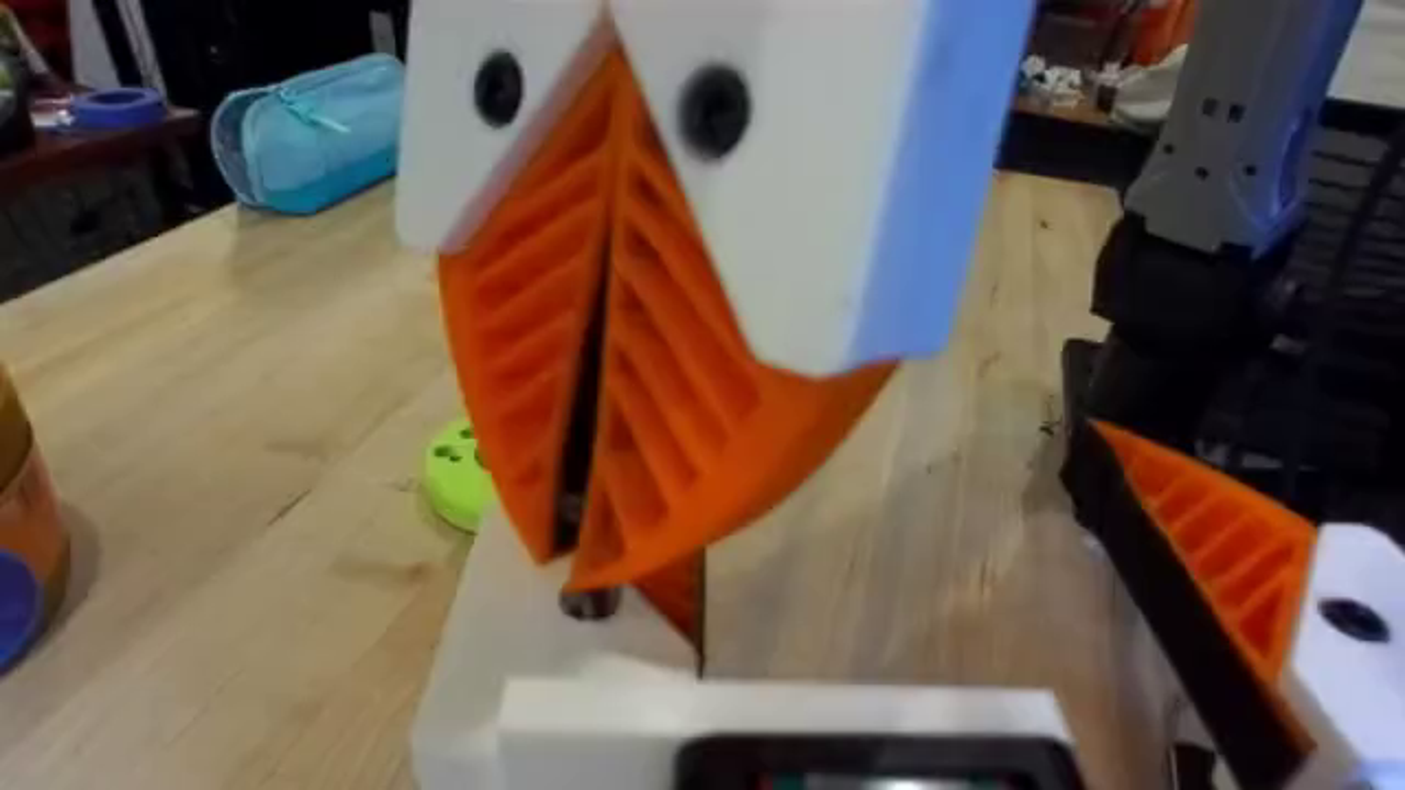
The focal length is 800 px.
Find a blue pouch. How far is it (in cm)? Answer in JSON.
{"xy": [317, 126], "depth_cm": 70.4}
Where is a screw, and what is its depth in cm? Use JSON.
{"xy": [589, 597], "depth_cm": 15.6}
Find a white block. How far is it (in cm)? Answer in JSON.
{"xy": [549, 659], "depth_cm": 12.1}
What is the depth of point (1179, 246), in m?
0.39
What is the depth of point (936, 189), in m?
0.10
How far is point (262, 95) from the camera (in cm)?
68.0
